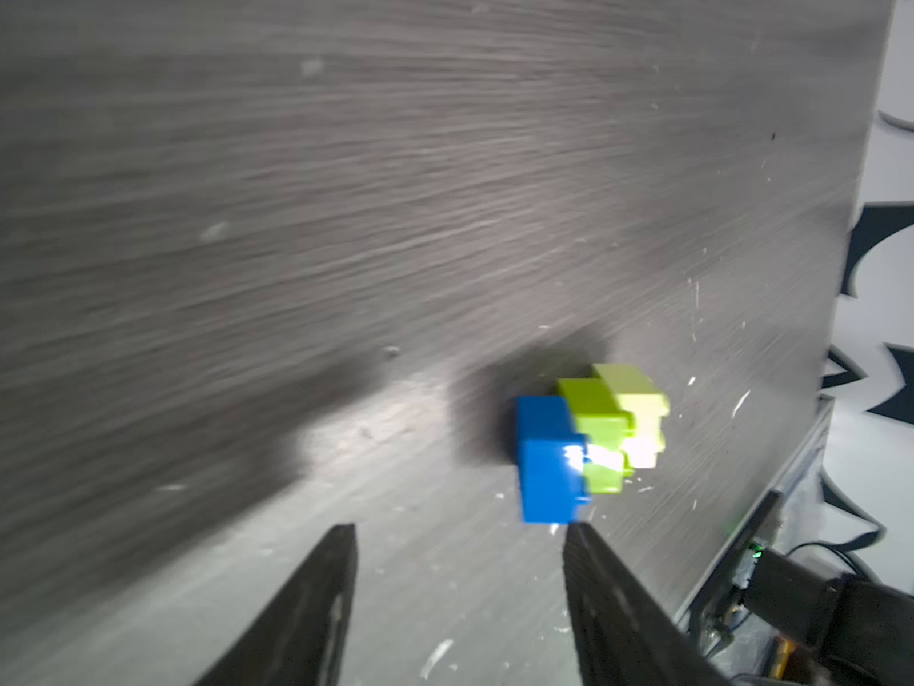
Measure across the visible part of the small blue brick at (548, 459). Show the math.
True span ≈ 2.2 cm
Edge pixels: (518, 462), (585, 456)
Apparent span = √((585 - 518)² + (462 - 456)²) = 67 px
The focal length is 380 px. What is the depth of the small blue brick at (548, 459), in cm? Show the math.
Distance from the camera = focal length × true span / apparent span = 380 × 2.2 / 67 = 12.5 cm
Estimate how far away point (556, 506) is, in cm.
13.1
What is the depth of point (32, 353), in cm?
7.0
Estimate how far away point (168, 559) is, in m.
0.090
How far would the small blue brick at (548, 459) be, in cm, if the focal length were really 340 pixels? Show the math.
Distance from the camera = focal length × true span / apparent span = 340 × 2.2 / 67 = 11.2 cm
